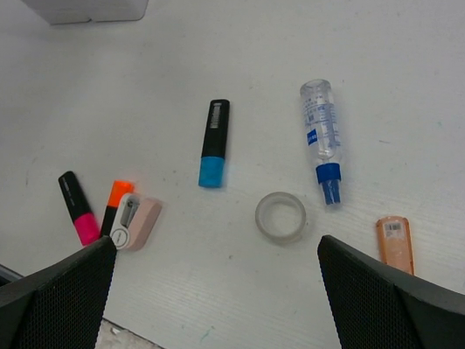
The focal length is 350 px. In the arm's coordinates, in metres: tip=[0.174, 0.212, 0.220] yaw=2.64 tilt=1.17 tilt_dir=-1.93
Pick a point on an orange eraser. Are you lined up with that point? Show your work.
Orange eraser: at (395, 242)
Where the gripper would land if lowered straight down: (291, 268)
Error right in the picture ≈ 0.095 m
Error up in the picture ≈ 0.019 m
Picture right, in the arm's axes = (cos(yaw), sin(yaw)) = (cos(2.64), sin(2.64)) = (-0.877, 0.481)
Picture up, in the arm's axes = (-sin(yaw), cos(yaw)) = (-0.481, -0.877)
Move = error right × picture right + error up × picture up = 0.095 × (-0.877, 0.481) + 0.019 × (-0.481, -0.877) = (-0.092, 0.029) m
Goal = tip + move = (0.174, 0.212) + (-0.092, 0.029) = (0.082, 0.241) m
Distance to move = √((-0.092)² + 0.029²) = 0.096 m
Lined up (within 0.02 m)? 0.096 ≥ 0.02, so no
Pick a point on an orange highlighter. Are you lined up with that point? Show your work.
Orange highlighter: at (115, 200)
Where the gripper would land if lowered straight down: (291, 268)
Error right in the picture ≈ -0.198 m
Error up in the picture ≈ 0.083 m
Picture right, in the arm's axes = (cos(yaw), sin(yaw)) = (cos(2.64), sin(2.64)) = (-0.877, 0.481)
Picture up, in the arm's axes = (-sin(yaw), cos(yaw)) = (-0.481, -0.877)
Move = error right × picture right + error up × picture up = -0.198 × (-0.877, 0.481) + 0.083 × (-0.481, -0.877) = (0.134, -0.168) m
Goal = tip + move = (0.174, 0.212) + (0.134, -0.168) = (0.308, 0.044) m
Distance to move = √(0.134² + (-0.168)²) = 0.215 m
Lined up (within 0.02 m)? 0.215 ≥ 0.02, so no
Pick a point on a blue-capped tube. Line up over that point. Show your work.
Blue-capped tube: at (321, 135)
Where the gripper would land if lowered straight down: (291, 268)
Error right in the picture ≈ 0.041 m
Error up in the picture ≈ 0.124 m
Picture right, in the arm's axes = (cos(yaw), sin(yaw)) = (cos(2.64), sin(2.64)) = (-0.877, 0.481)
Picture up, in the arm's axes = (-sin(yaw), cos(yaw)) = (-0.481, -0.877)
Move = error right × picture right + error up × picture up = 0.041 × (-0.877, 0.481) + 0.124 × (-0.481, -0.877) = (-0.096, -0.089) m
Goal = tip + move = (0.174, 0.212) + (-0.096, -0.089) = (0.078, 0.123) m
Distance to move = √((-0.096)² + (-0.089)²) = 0.131 m
Already lined up (within 0.02 m)? 0.131 ≥ 0.02, so no
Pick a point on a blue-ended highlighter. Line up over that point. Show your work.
Blue-ended highlighter: at (213, 143)
Where the gripper would land if lowered straight down: (291, 268)
Error right in the picture ≈ -0.075 m
Error up in the picture ≈ 0.138 m
Picture right, in the arm's axes = (cos(yaw), sin(yaw)) = (cos(2.64), sin(2.64)) = (-0.877, 0.481)
Picture up, in the arm's axes = (-sin(yaw), cos(yaw)) = (-0.481, -0.877)
Move = error right × picture right + error up × picture up = -0.075 × (-0.877, 0.481) + 0.138 × (-0.481, -0.877) = (-0.001, -0.157) m
Goal = tip + move = (0.174, 0.212) + (-0.001, -0.157) = (0.173, 0.055) m
Distance to move = √((-0.001)² + (-0.157)²) = 0.157 m
Already lined up (within 0.02 m)? 0.157 ≥ 0.02, so no
